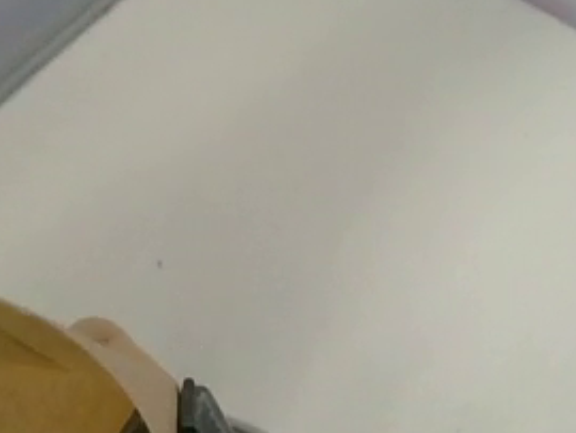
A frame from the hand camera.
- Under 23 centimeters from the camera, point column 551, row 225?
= No
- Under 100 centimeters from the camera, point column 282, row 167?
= Yes
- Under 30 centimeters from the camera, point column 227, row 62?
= No
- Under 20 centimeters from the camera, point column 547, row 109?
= No
